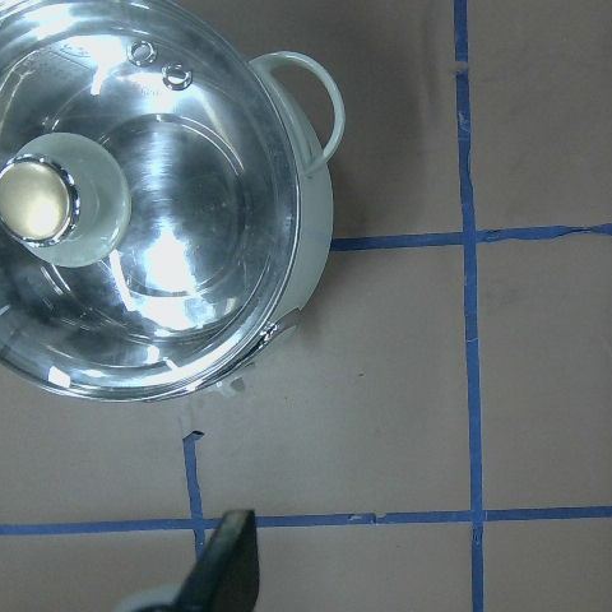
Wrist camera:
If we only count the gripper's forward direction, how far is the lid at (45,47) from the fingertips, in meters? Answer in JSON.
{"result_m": 0.210}

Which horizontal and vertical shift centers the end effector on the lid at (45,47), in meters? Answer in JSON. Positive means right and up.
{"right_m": -0.216, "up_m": 0.188}

